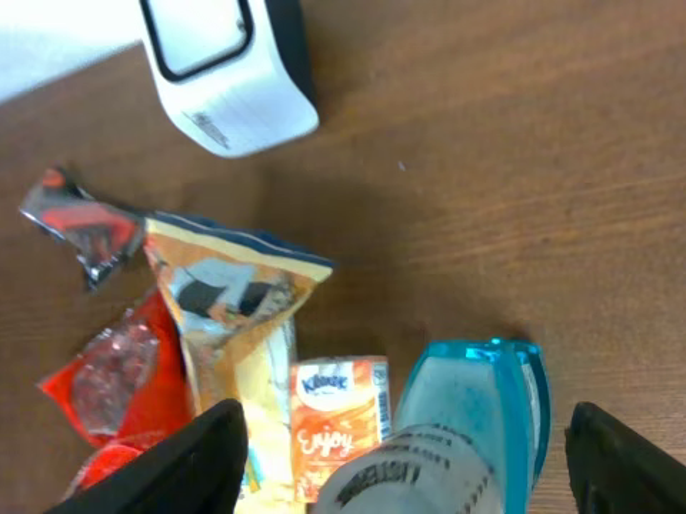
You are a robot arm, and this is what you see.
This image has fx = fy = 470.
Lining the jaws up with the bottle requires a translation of 1 cm to the right and 1 cm down.
